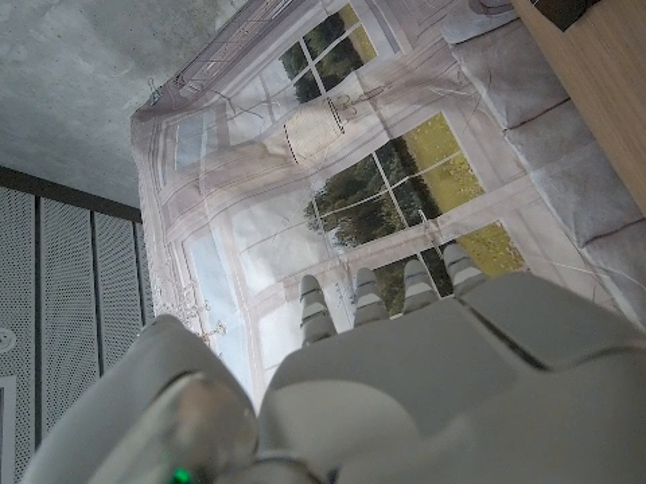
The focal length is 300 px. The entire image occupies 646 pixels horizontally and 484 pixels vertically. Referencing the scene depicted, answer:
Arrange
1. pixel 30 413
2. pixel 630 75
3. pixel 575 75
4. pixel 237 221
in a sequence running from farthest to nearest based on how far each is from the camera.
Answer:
pixel 30 413
pixel 237 221
pixel 575 75
pixel 630 75

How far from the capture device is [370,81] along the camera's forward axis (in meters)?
0.598

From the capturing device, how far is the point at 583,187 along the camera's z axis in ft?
1.345

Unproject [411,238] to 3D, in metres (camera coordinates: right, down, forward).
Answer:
(0.138, -0.004, 0.467)

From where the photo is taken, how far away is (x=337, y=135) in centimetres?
58.2

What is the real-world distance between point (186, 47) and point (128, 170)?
62.1 cm

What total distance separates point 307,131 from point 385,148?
17.4 cm

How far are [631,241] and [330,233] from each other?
399 mm

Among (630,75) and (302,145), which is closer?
(630,75)

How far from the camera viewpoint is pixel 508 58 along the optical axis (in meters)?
0.494

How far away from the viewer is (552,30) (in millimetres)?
419

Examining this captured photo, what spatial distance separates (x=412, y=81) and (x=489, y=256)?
32.8 cm

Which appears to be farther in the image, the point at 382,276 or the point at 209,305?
the point at 209,305

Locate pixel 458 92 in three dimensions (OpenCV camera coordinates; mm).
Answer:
(229, -233, 511)

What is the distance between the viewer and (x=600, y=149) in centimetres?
41.4

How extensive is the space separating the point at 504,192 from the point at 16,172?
5.309 feet

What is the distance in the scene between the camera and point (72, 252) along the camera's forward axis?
1.234 metres

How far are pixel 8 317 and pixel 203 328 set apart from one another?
904 millimetres

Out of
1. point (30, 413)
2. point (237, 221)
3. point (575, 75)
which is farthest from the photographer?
point (30, 413)

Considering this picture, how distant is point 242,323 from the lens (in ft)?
1.730

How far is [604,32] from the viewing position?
13.24 inches

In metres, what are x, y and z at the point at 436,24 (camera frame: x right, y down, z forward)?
(0.211, -0.370, 0.563)

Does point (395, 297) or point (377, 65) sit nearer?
point (395, 297)
